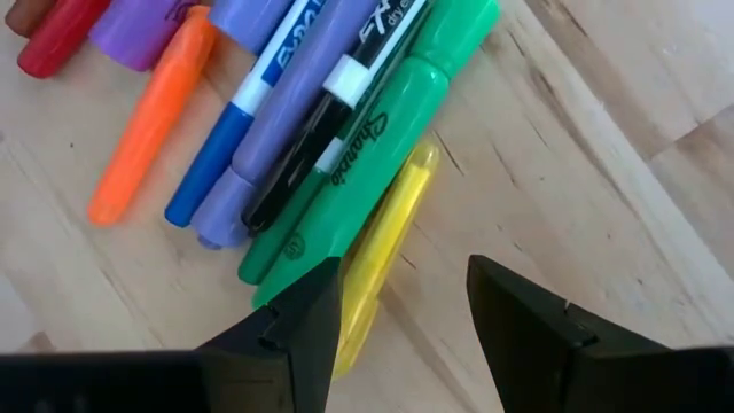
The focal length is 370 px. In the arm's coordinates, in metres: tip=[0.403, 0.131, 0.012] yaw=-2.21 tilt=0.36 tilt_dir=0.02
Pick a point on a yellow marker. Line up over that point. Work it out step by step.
Yellow marker: pixel (384, 246)
Going straight down, the gripper lands at: (416, 257)
Gap right in the picture: about -0.009 m
Gap up in the picture: about 0.004 m
Picture right, in the arm's axes = (cos(yaw), sin(yaw)) = (cos(-2.21), sin(-2.21)) = (-0.597, -0.803)
Picture up, in the arm's axes = (-sin(yaw), cos(yaw)) = (0.803, -0.597)
Move = gap right * picture right + gap up * picture up = -0.009 * (-0.597, -0.803) + 0.004 * (0.803, -0.597) = (0.009, 0.005) m
Goal = tip + move = (0.403, 0.131) + (0.009, 0.005) = (0.412, 0.136) m
Distance to move = sqrt(0.009^2 + 0.005^2) = 0.010 m
Lined up before the move (within 0.02 m)? 0.010 < 0.02, so yes
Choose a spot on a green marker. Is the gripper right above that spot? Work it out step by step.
Green marker: pixel (367, 172)
Going straight down, the gripper lands at: (416, 257)
Gap right in the picture: about -0.012 m
Gap up in the picture: about 0.028 m
Picture right, in the arm's axes = (cos(yaw), sin(yaw)) = (cos(-2.21), sin(-2.21)) = (-0.597, -0.803)
Picture up, in the arm's axes = (-sin(yaw), cos(yaw)) = (0.803, -0.597)
Move = gap right * picture right + gap up * picture up = -0.012 * (-0.597, -0.803) + 0.028 * (0.803, -0.597) = (0.030, -0.007) m
Goal = tip + move = (0.403, 0.131) + (0.030, -0.007) = (0.433, 0.124) m
Distance to move = sqrt(0.030^2 + (-0.007)^2) = 0.031 m
Lined up (within 0.02 m)? 0.031 >= 0.02, so no
